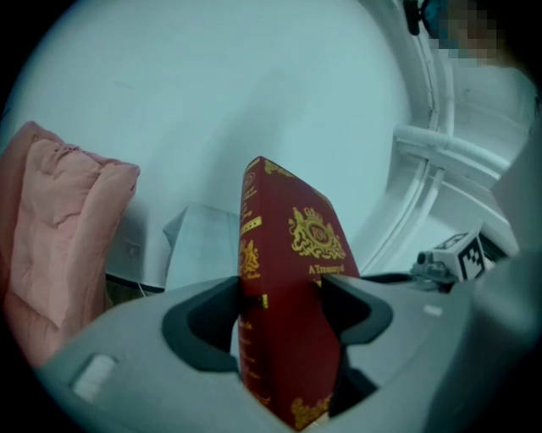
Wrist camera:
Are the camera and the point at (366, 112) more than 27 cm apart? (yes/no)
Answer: Yes.
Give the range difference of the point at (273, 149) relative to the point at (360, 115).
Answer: Close to -9.2 cm.
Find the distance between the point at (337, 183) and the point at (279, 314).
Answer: They're about 89.1 cm apart.
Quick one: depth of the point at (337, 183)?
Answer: The point at (337, 183) sits about 80.3 cm away.
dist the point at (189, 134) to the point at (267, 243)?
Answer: About 51.7 cm apart.
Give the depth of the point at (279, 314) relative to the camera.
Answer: It's about 6.3 cm away.
